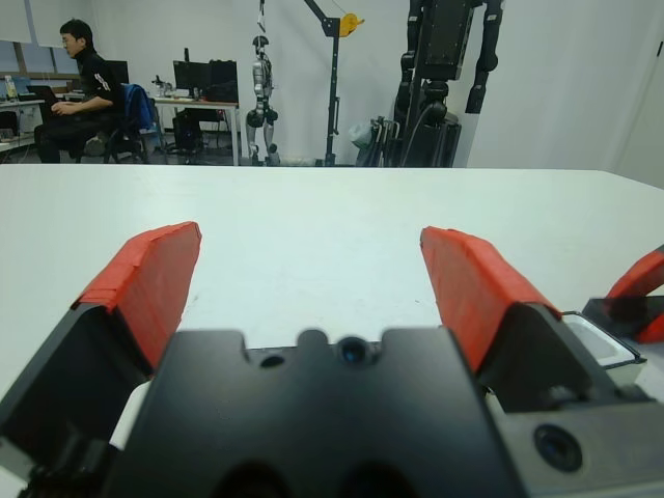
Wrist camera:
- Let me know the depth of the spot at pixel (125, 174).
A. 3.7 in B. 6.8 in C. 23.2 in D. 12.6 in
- C
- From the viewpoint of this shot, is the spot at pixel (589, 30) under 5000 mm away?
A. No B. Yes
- B
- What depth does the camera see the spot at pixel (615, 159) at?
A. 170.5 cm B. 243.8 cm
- B
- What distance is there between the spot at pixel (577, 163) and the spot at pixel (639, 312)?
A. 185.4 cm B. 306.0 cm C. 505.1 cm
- B
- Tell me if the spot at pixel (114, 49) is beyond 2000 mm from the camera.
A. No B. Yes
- B
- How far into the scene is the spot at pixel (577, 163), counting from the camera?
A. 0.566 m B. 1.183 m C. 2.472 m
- C
